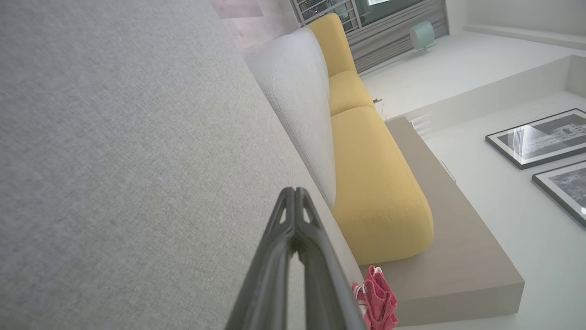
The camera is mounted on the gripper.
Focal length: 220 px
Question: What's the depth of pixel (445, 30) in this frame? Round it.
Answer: Approximately 11 feet.

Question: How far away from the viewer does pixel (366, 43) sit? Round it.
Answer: About 11 feet.

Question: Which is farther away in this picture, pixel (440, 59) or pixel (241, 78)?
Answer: Farther: pixel (440, 59)

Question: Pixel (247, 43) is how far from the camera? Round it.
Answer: Its depth is about 5 feet.

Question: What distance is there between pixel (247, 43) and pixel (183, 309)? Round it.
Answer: Close to 6 feet.

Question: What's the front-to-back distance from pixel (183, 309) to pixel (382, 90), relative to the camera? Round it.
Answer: Roughly 8 feet.

